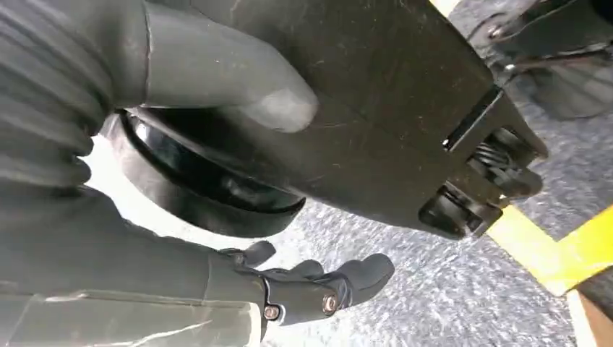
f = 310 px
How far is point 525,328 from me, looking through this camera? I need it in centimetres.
It's 61.8 centimetres away.

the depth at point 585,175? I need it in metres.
Around 0.570 metres.

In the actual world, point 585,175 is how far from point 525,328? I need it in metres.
0.319 metres or so.

